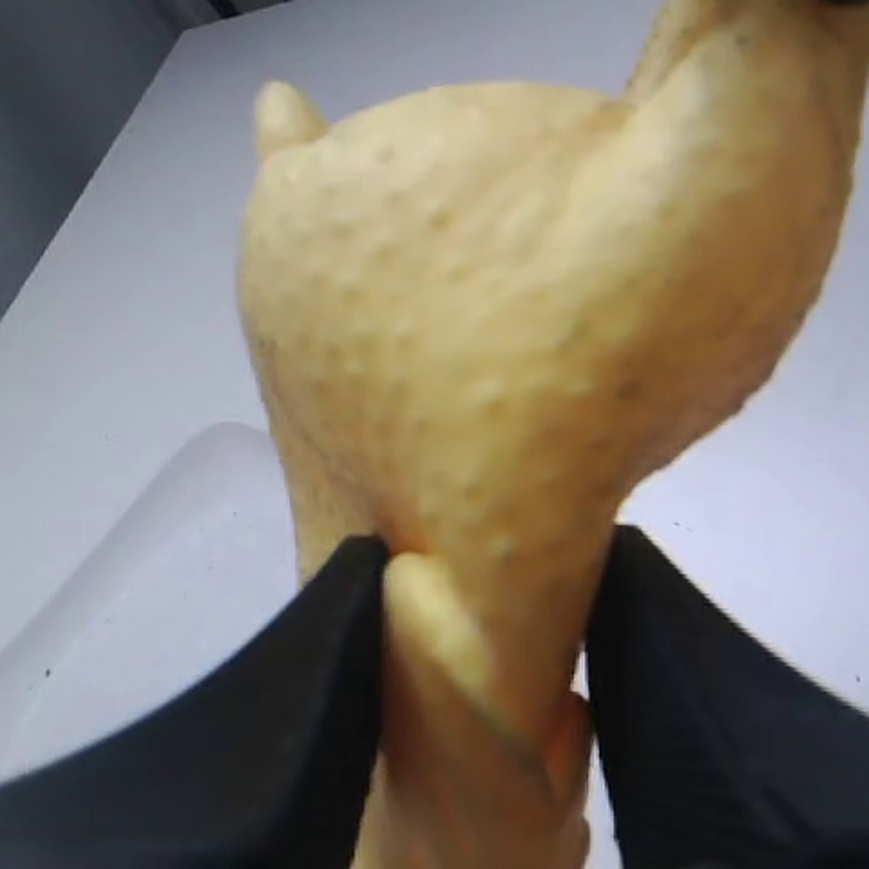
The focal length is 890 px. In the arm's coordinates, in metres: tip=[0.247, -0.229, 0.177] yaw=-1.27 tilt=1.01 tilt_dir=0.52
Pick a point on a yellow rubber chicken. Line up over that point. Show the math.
Yellow rubber chicken: at (524, 362)
Going straight down, the gripper lands at: (495, 631)
Error right in the image ≈ 0.019 m
Error up in the image ≈ 0.007 m
Image right, in the arm's axes = (cos(yaw), sin(yaw)) = (cos(-1.27), sin(-1.27)) = (0.296, -0.955)
Image up, in the arm's axes = (-sin(yaw), cos(yaw)) = (0.955, 0.296)
Move = error right * image right + error up * image up = 0.019 * (0.296, -0.955) + 0.007 * (0.955, 0.296) = (0.012, -0.016) m
New position = tip + move = (0.247, -0.229) + (0.012, -0.016) = (0.259, -0.245) m
Distance to move = sqrt(0.012^2 + (-0.016)^2) = 0.02000 m
Lined up already (within 0.02 m)? 0.02000 >= 0.02, so no
